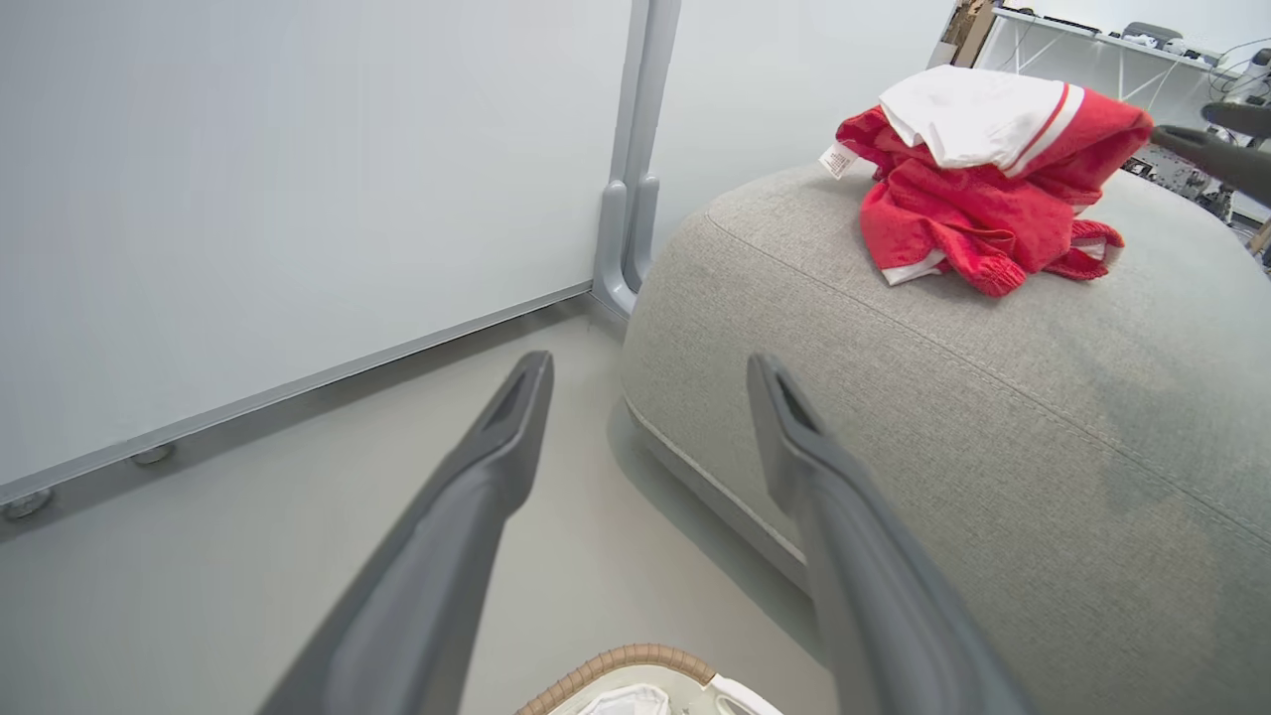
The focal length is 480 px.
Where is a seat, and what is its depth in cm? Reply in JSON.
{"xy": [993, 397], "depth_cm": 29.1}
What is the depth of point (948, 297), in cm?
32.8
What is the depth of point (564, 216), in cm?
65.0
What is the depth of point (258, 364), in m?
0.469
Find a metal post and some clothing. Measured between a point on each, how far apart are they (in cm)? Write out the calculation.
Metal post: at (636, 150), depth ≈ 67.8 cm
Clothing: at (973, 188), depth ≈ 31.8 cm
Offset across the image ≈ 28.0 cm
Depth offset = 67.8 − 31.8 = 36.0 cm
Distance = √(offset across the image² + depth offset²) = √(28.0² + 36.0²) = 45.6 cm
